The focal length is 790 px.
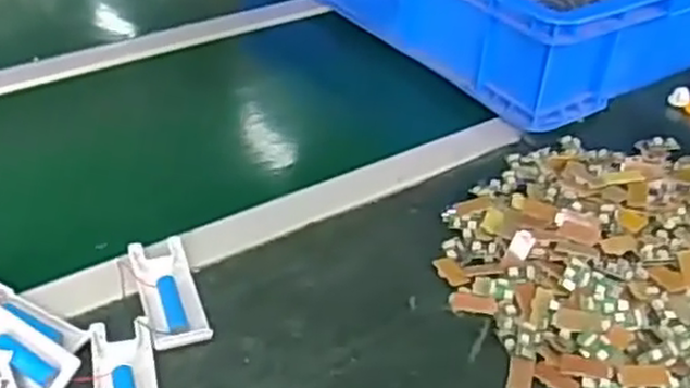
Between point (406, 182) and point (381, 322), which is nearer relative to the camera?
point (381, 322)

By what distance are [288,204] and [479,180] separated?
17.1 cm

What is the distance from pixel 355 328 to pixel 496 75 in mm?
331

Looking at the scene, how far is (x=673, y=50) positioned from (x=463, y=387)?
0.512 metres

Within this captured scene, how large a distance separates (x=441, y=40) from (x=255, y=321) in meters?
0.395

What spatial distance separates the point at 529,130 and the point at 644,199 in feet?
0.509

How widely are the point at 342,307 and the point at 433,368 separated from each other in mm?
83

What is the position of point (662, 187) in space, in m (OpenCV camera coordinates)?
(0.257, -0.004, 0.652)

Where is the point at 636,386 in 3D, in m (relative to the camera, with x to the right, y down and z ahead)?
(0.189, 0.126, 0.514)

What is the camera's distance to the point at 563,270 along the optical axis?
58.4cm

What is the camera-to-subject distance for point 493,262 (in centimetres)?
60.7

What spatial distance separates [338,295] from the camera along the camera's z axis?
1.905 ft

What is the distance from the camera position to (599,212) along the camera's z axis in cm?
62.3

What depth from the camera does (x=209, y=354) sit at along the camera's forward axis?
523mm

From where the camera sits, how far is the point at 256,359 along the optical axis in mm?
524

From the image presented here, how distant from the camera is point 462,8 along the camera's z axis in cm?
78.3

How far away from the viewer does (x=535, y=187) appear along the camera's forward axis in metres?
0.671

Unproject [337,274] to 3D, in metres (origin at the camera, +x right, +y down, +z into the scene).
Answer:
(-0.006, 0.062, 0.600)

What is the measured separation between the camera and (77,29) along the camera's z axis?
124.9cm

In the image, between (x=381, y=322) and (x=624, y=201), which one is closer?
(x=381, y=322)
